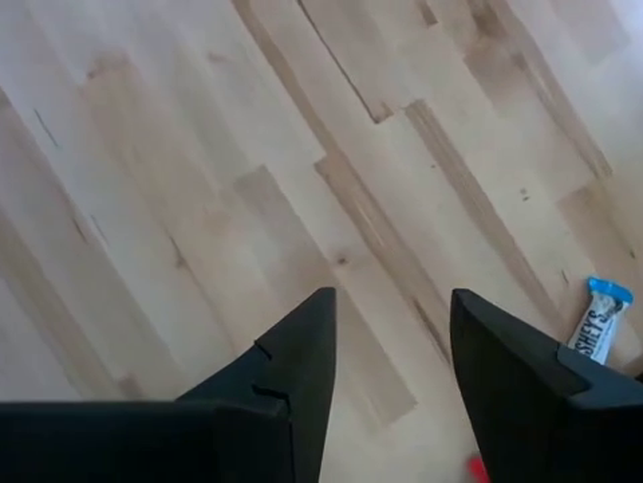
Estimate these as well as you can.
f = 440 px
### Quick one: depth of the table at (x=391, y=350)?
~0.327 m

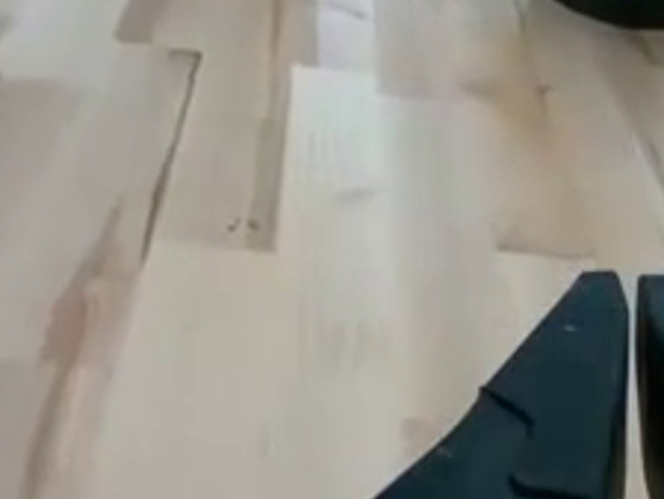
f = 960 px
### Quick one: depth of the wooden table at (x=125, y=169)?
~0.399 m

